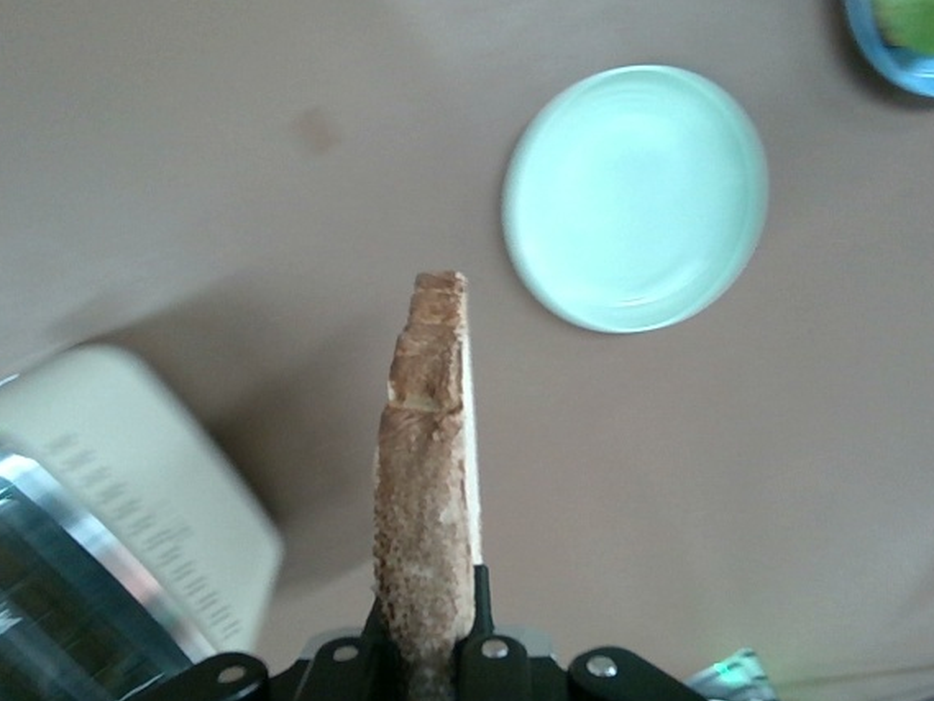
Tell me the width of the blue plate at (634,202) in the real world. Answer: 21.3 cm.
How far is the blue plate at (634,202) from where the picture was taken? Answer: 50.4 cm.
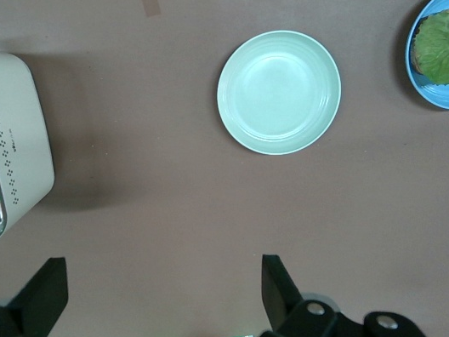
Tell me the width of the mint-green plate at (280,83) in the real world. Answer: 19.9 cm.
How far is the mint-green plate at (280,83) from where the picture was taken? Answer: 54.1 cm.
